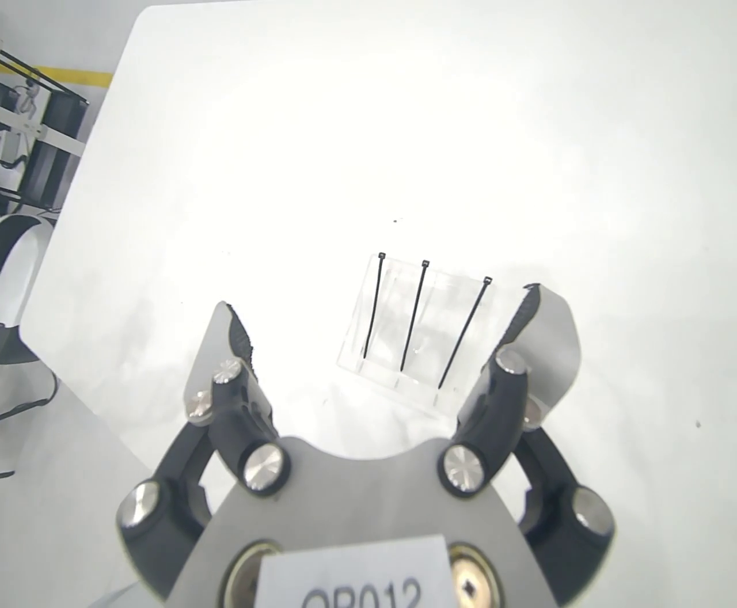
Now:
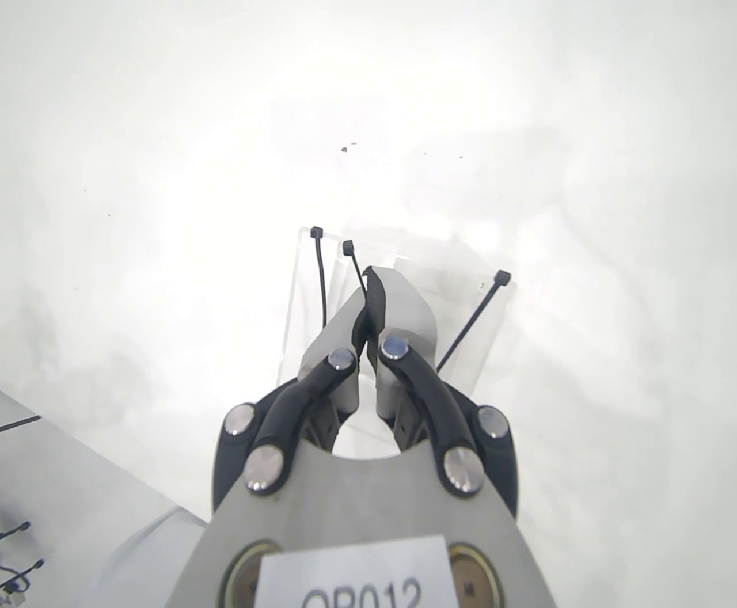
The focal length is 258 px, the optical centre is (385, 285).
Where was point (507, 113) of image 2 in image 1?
[490, 203]
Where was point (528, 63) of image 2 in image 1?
[498, 182]
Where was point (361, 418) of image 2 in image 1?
[389, 404]
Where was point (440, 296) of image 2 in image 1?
[453, 305]
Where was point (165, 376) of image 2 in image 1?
hidden
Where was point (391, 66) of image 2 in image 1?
[428, 179]
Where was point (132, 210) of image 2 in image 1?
[251, 248]
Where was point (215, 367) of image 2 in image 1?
[276, 364]
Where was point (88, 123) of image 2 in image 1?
[241, 198]
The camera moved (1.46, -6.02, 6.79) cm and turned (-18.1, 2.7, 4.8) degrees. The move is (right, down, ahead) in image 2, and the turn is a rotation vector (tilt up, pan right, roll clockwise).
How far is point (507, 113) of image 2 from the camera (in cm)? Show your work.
In image 1: (490, 203)
Lens distortion: small
With the camera's turn undone = (490, 203) rotated by (18.1, -2.7, -4.8) degrees = (481, 92)
Parallax in x = 481 - 507 = -26 px
Pixels from centre = 481 - 385 = 96 px
Depth = (focal length * move right - pixels from centre * move ahead) / parallax = (258 * 1.46 - 96 * 6.79) / (-26) = (376.68 - 651.84) / (-26) = -275.16 / (-26) = 10.6 cm
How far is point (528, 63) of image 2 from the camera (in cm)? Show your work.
In image 1: (498, 182)
Lens distortion: small
With the camera's turn undone = (498, 182) rotated by (18.1, -2.7, -4.8) degrees = (492, 62)
Parallax in x = 492 - 528 = -36 px
Pixels from centre = 492 - 385 = 107 px
Depth = (focal length * move right - pixels from centre * move ahead) / parallax = (258 * 1.46 - 107 * 6.79) / (-36) = (376.68 - 726.53) / (-36) = -349.85 / (-36) = 9.7 cm
